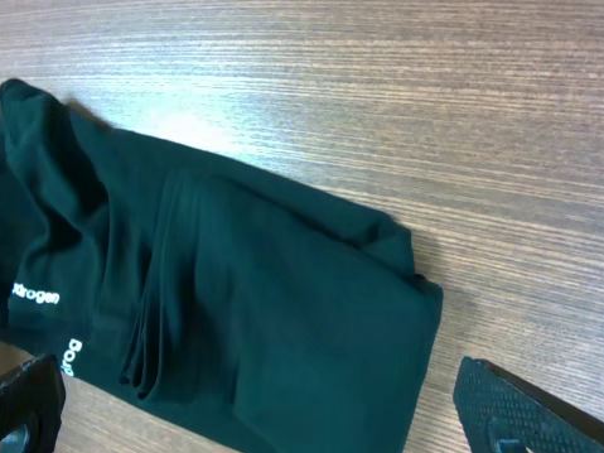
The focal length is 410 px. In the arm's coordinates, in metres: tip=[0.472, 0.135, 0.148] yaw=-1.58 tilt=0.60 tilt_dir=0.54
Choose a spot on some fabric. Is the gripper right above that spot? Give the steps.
Fabric: at (220, 292)
Going straight down, the gripper lands at: (355, 306)
Error right in the picture ≈ -0.085 m
Error up in the picture ≈ 0.004 m
Picture right, in the arm's axes = (cos(yaw), sin(yaw)) = (cos(-1.58), sin(-1.58)) = (-0.009, -1.000)
Picture up, in the arm's axes = (-sin(yaw), cos(yaw)) = (1.000, -0.009)
Move = error right × picture right + error up × picture up = -0.085 × (-0.009, -1.000) + 0.004 × (1.000, -0.009) = (0.005, 0.085) m
Target = tip + move = (0.472, 0.135) + (0.005, 0.085) = (0.477, 0.220) m
Distance to move = √(0.005² + 0.085²) = 0.085 m
Lined up (within 0.02 m)? 0.085 ≥ 0.02, so no
